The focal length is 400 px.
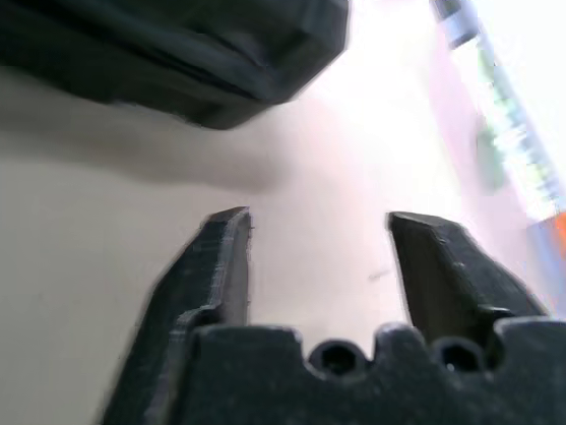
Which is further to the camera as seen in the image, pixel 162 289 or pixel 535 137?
pixel 535 137

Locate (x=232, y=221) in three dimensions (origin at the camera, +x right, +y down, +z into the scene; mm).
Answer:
(-12, 2, 93)

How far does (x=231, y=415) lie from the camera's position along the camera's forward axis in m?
0.05

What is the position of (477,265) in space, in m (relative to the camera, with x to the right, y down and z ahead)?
(0.035, 0.010, 0.070)

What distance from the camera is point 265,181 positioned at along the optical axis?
0.543ft

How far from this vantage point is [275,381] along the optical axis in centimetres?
5.3

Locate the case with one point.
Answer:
(156, 29)

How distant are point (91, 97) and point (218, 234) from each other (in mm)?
70

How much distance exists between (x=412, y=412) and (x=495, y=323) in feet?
0.09

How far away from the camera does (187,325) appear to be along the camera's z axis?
65 millimetres

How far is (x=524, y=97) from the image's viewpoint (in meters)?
0.69

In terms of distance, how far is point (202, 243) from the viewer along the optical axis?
8.1cm

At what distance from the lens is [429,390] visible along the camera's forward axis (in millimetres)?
50

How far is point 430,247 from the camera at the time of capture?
0.08m

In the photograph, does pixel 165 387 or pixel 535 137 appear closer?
pixel 165 387

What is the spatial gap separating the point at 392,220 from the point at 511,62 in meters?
0.76

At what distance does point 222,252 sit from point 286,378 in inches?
1.16

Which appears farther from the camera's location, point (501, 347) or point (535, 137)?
point (535, 137)
